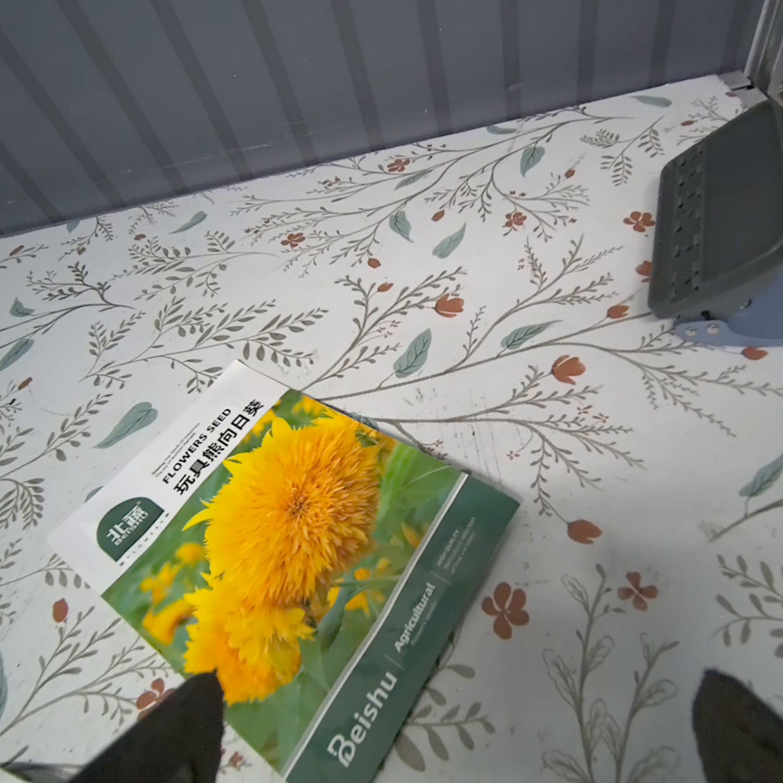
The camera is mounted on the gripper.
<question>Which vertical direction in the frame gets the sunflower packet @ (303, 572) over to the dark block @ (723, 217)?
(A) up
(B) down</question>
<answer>A</answer>
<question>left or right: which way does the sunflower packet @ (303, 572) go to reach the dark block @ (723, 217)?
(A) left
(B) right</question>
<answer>B</answer>
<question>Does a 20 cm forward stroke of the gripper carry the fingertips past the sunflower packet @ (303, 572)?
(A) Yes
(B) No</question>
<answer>A</answer>
